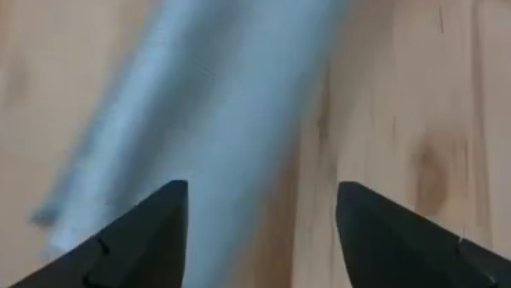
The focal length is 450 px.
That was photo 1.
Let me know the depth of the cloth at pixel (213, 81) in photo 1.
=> 19.3 centimeters
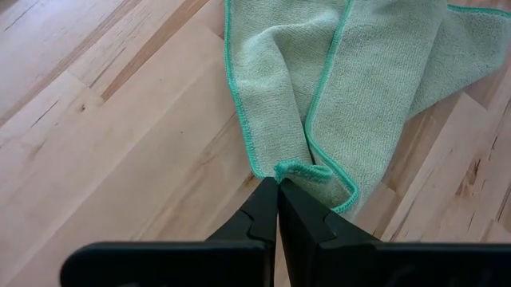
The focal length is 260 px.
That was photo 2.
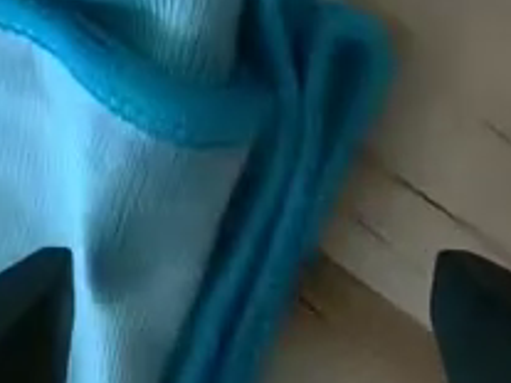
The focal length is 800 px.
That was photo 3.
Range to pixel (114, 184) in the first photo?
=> 17.5 centimeters
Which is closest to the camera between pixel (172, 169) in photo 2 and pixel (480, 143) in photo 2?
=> pixel (172, 169) in photo 2
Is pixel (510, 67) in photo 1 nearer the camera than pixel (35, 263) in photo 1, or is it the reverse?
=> pixel (35, 263) in photo 1
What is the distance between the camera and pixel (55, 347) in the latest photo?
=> 9.4 centimeters
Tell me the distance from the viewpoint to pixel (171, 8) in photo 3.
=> 10.1 centimeters
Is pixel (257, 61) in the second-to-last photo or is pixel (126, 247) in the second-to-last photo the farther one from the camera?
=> pixel (257, 61) in the second-to-last photo
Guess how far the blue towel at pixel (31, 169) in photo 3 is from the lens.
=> 12.1 centimeters
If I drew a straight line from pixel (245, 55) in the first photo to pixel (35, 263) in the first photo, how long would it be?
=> 12.0 centimeters
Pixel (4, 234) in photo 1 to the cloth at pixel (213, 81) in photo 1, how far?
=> 10.2 centimeters
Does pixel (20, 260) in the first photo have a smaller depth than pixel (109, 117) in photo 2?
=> yes
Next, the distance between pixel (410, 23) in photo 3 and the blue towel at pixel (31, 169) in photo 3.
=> 6.0 centimeters
